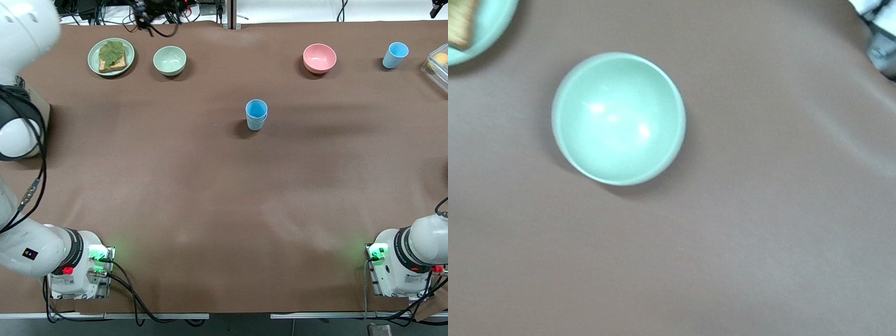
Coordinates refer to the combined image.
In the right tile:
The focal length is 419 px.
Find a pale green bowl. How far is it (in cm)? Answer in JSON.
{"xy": [618, 118], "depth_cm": 48.2}
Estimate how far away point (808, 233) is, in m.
0.500
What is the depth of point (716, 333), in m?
0.507
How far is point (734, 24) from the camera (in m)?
0.482
